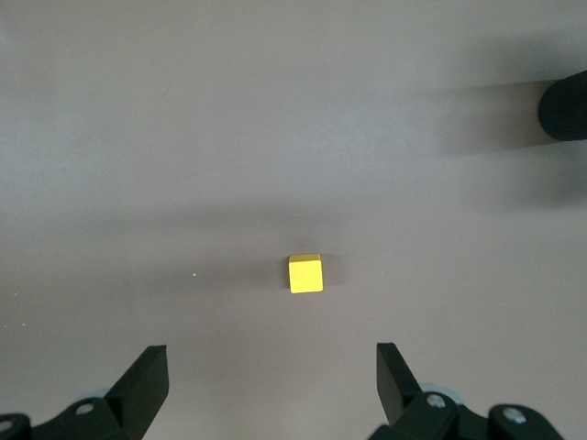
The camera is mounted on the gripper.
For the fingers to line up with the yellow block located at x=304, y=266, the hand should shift 3 cm right.
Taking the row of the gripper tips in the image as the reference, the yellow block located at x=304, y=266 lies above it.
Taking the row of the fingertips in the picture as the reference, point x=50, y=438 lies below it.
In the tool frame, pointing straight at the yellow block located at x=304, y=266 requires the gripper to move down.
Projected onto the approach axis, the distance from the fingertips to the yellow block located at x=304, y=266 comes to 37 cm.
